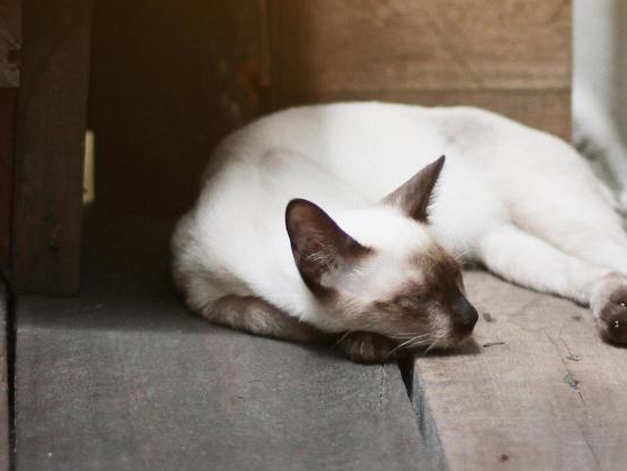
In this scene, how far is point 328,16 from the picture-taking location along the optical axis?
330 cm

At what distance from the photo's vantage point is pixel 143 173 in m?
3.32

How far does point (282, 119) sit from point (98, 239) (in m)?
0.48

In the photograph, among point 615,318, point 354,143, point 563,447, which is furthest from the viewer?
point 354,143

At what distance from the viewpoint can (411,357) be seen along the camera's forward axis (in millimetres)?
2462

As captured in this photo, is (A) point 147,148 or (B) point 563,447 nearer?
(B) point 563,447

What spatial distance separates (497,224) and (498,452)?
0.87 m

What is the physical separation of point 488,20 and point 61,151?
1.14 metres

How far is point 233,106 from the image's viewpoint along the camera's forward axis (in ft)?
10.7

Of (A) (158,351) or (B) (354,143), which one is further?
(B) (354,143)

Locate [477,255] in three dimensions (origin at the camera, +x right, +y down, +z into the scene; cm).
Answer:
(32, 4, 289)

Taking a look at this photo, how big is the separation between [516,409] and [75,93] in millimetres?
961

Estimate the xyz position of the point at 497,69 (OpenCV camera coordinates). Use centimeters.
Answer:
(41, -37, 334)

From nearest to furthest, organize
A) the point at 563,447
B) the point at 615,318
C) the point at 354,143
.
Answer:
the point at 563,447 < the point at 615,318 < the point at 354,143

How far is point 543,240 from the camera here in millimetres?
2852

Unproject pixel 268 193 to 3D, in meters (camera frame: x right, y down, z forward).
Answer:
(-0.08, -0.08, 2.73)

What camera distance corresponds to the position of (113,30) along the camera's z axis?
3.22 meters

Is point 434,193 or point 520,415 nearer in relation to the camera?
point 520,415

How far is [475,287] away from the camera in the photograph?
2.79 m

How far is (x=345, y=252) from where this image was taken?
2424mm

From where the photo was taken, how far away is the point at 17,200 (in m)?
2.67

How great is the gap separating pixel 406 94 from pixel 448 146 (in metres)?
0.38

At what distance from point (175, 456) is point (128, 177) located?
131 centimetres
